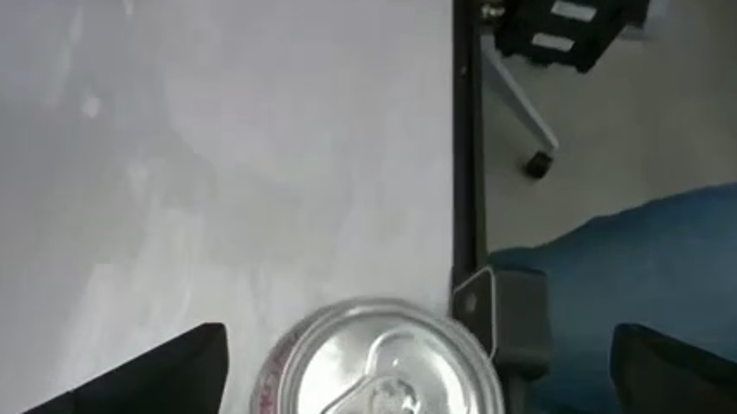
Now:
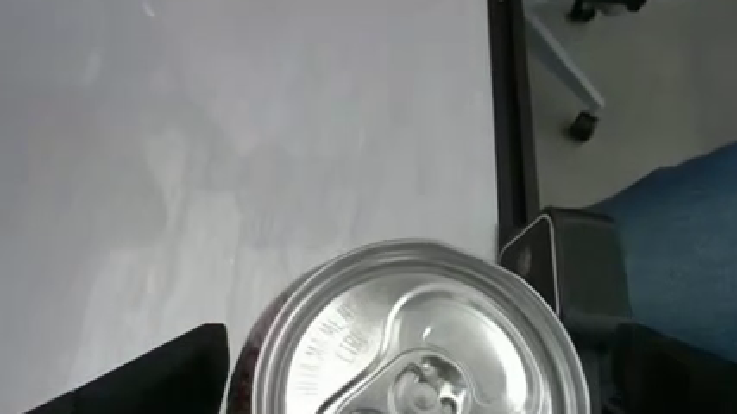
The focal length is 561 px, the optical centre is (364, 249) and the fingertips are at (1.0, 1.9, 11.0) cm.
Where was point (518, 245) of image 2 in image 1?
[466, 290]
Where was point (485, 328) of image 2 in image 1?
[437, 362]
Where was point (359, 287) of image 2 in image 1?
[350, 328]
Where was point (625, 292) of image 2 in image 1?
[549, 332]
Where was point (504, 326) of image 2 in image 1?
[450, 362]
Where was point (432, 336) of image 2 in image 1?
[399, 365]
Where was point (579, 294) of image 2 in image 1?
[511, 331]
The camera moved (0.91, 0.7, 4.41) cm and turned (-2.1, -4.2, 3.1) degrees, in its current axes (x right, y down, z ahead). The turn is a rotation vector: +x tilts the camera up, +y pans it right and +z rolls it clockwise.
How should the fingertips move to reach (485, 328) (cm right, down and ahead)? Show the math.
Same point in image 1: (437, 362)
Lens distortion: small
With the camera's turn undone = (437, 362) rotated by (2.1, 4.2, -3.1) degrees = (484, 337)
Disparity in y = 337 - 328 = 9 px, too small to triangulate
Depth ≈ 9.0 cm
Right of the camera = (x - centre x) * depth / focal length = (485 - 364) * 9.0 / 561 = 1.9 cm
Down from the camera = (y - centre y) * depth / focal length = (328 - 249) * 9.0 / 561 = 1.3 cm
From the fingertips = (right, down, depth) - fingertips = (1.9, 1.3, 9.0) - (1.0, 1.9, 11.0) = (0.9, -0.6, -2.0) cm
Would the fingertips close on that exact spot? maybe
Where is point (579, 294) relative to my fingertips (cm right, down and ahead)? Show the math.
Same point in image 1: (511, 331)
Lens distortion: small
With the camera's turn undone = (511, 331) rotated by (2.1, 4.2, -3.1) degrees = (559, 302)
Disparity in x = 559 - 579 = -20 px
Pixels from centre = 559 - 364 = 195 px
Depth = (focal length * move right - pixels from centre * move ahead) / disparity = (561 * 0.91 - 195 * 4.41) / (-20) = (510.51 - 859.95) / (-20) = -349.44 / (-20) = 17.5 cm
Right of the camera = (x - centre x) * depth / focal length = (579 - 364) * 17.5 / 561 = 6.7 cm
Down from the camera = (y - centre y) * depth / focal length = (294 - 249) * 17.5 / 561 = 1.4 cm
From the fingertips = (right, down, depth) - fingertips = (6.7, 1.4, 17.5) - (1.0, 1.9, 11.0) = (5.7, -0.5, 6.5) cm
Would the fingertips close on that exact spot? no
